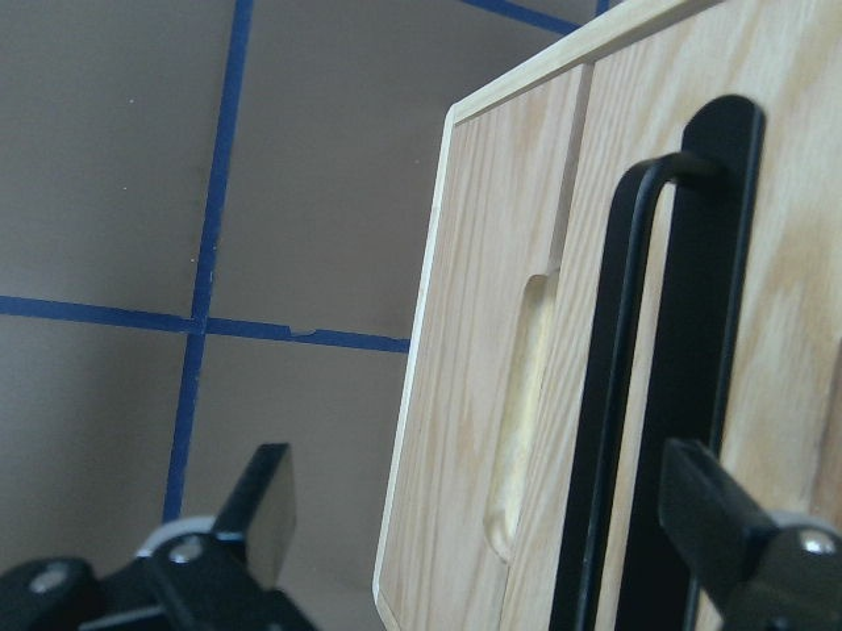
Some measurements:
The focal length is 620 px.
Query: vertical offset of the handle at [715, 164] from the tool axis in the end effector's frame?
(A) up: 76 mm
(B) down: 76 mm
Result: A
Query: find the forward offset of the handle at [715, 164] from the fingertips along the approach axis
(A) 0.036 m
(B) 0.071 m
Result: A
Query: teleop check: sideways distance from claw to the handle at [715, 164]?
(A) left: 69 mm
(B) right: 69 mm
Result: B
